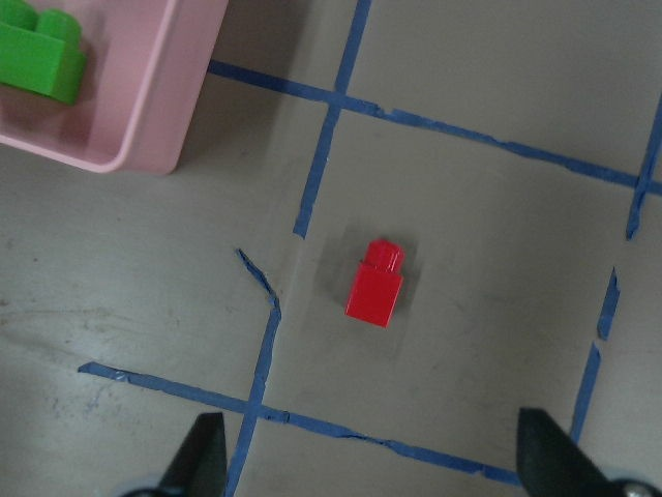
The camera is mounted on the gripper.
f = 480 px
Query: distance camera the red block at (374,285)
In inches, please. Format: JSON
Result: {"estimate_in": 12.8}
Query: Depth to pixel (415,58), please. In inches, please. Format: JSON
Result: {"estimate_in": 13.9}
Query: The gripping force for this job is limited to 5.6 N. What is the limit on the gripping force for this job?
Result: 5.6 N
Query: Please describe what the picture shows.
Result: The picture shows a red toy block on a grey surface marked with strips of blue tape, with a pink bin holding a green block at the upper left and dark gripper parts at the lower edge.
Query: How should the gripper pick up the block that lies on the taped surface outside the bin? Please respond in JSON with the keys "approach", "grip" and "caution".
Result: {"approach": "from directly above", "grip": "close the jaws on the two opposite long sides of the block", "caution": "align the jaws with the block's tilted orientation before closing"}
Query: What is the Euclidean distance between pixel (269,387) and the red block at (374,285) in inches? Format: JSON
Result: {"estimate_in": 4.6}
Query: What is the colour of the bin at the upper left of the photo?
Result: Pink
